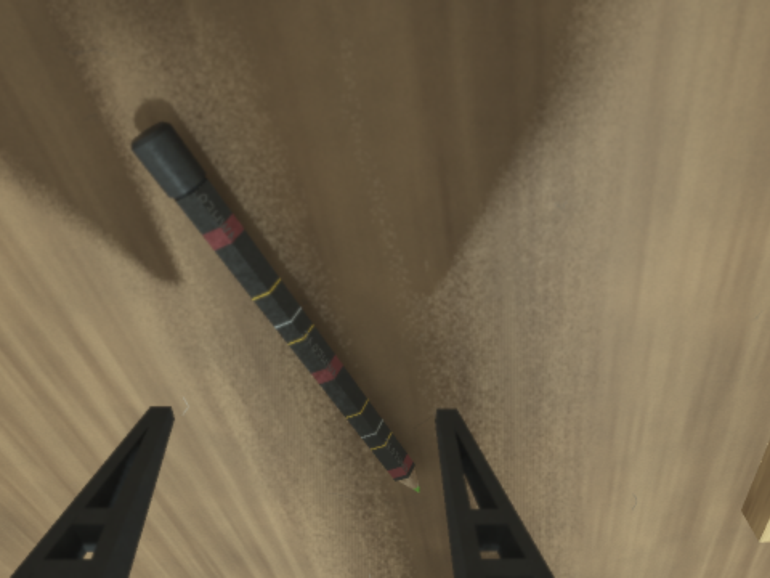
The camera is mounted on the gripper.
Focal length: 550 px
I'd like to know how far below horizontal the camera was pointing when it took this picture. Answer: 53 deg.
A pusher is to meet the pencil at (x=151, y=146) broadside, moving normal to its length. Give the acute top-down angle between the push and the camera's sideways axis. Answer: 24 deg.
